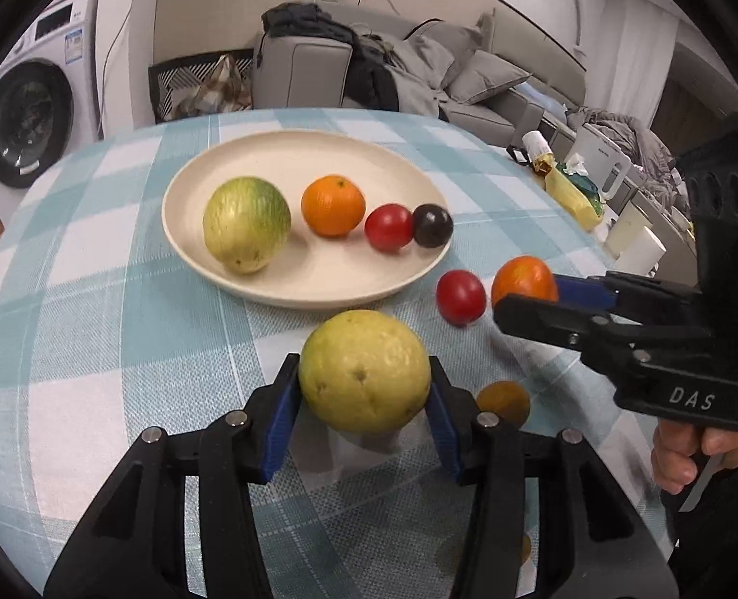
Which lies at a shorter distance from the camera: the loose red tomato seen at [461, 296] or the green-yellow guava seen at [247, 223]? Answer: green-yellow guava
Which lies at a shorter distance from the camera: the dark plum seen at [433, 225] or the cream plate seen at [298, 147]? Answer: dark plum
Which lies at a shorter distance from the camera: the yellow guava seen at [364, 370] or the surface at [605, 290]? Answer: yellow guava seen at [364, 370]
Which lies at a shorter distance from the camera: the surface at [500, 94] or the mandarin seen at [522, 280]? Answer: mandarin seen at [522, 280]
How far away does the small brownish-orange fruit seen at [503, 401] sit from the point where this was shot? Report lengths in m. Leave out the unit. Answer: 0.118
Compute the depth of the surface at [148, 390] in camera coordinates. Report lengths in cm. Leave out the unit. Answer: 10.5
